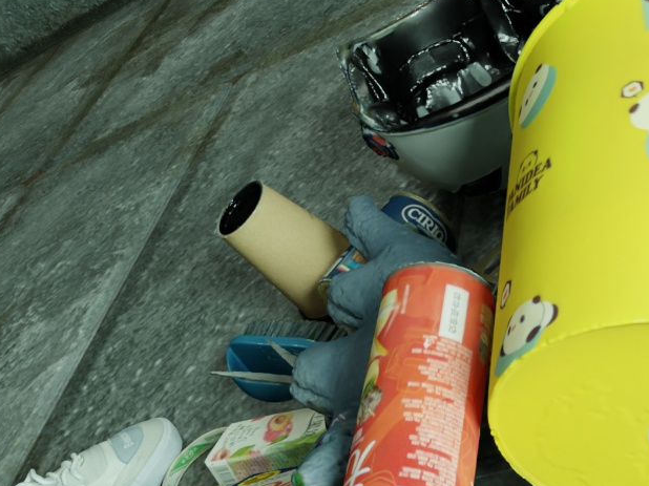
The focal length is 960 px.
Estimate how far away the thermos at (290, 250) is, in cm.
88.0
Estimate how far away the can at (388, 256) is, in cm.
83.4
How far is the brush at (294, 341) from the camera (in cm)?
82.9
